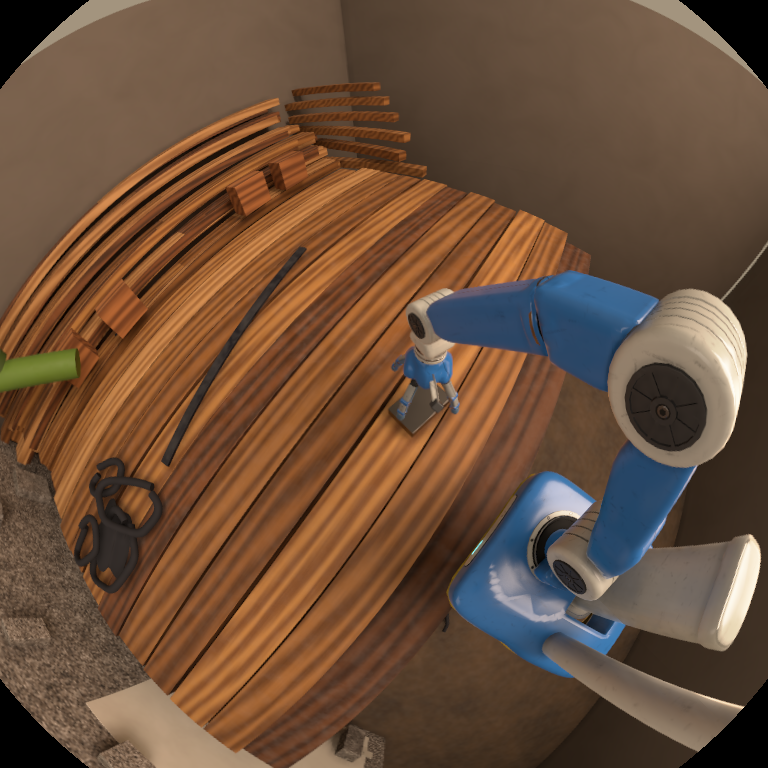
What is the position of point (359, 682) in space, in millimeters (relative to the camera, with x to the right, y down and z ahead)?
(-65, 792, 482)

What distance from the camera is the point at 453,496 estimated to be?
649mm

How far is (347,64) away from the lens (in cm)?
145.1

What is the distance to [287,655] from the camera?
47.1cm

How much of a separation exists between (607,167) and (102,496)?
325.6 cm

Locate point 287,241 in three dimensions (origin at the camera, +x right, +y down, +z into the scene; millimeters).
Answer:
(-423, -624, 1127)

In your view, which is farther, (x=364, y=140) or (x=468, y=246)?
(x=364, y=140)

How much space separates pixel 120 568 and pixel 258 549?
22.50 inches

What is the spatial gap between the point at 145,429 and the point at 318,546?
0.712 metres

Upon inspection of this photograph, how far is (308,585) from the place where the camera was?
0.567 metres

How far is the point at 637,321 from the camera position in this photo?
13.0cm

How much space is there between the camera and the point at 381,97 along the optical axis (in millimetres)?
1205

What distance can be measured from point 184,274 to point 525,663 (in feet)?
8.805

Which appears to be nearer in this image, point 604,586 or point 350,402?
point 604,586

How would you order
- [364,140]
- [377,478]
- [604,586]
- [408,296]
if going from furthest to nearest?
[364,140] → [408,296] → [377,478] → [604,586]

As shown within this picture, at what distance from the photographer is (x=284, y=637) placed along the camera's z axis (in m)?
0.499

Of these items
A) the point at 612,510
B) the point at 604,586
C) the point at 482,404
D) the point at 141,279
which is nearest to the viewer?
the point at 612,510

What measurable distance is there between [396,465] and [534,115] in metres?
2.425

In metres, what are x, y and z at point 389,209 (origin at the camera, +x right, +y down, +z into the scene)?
(0.026, -0.817, 1.200)

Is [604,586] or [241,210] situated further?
[241,210]

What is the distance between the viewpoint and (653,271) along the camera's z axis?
155.4 centimetres

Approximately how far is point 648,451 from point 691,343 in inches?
3.34

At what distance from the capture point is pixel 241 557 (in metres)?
0.591
